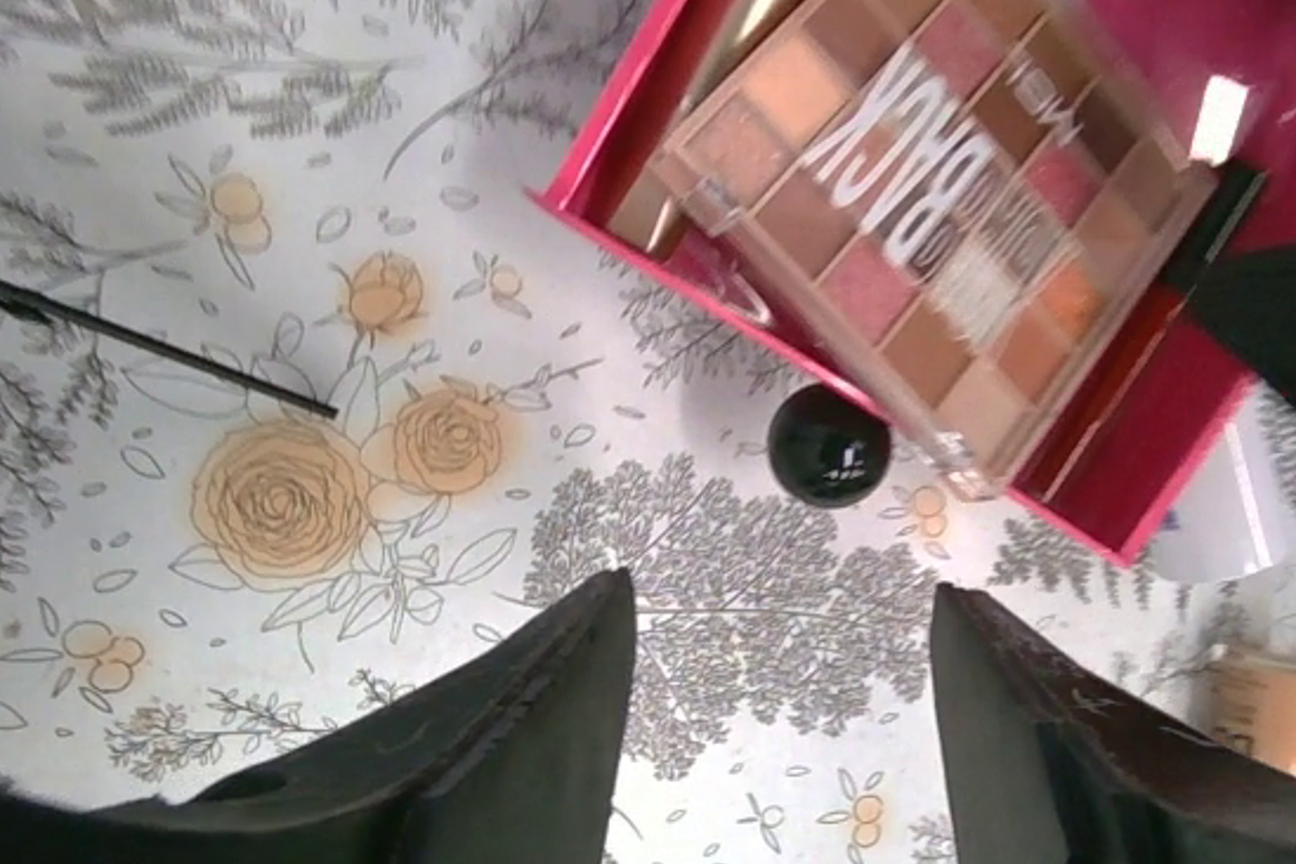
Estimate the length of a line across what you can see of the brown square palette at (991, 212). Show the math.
Physical size: about 10.3 cm
Edges: (793, 12), (1114, 336)
Size in the image = sqrt((1114 - 793)^2 + (336 - 12)^2) = 456 px
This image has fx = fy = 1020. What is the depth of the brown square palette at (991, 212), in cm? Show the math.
Distance = focal length * physical size / size in the image = 1020 * 10.3 / 456 = 23.0 cm
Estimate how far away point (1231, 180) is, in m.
0.27
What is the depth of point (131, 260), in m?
0.23
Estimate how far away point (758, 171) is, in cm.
20.1
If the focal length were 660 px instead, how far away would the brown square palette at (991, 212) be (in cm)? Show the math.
Distance = focal length * physical size / size in the image = 660 * 10.3 / 456 = 14.9 cm
